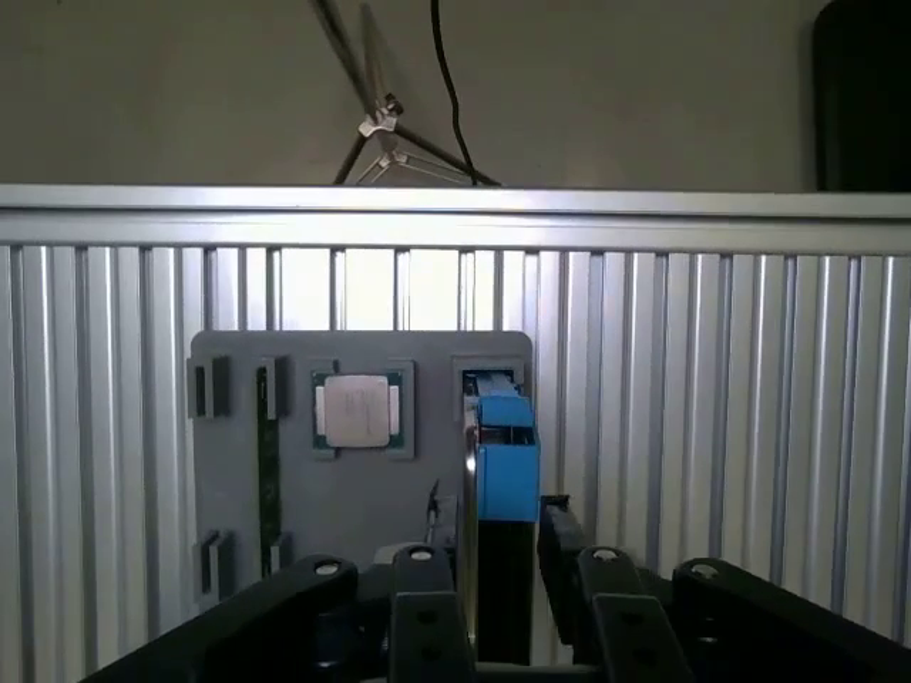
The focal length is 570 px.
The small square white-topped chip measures four centimetres across.
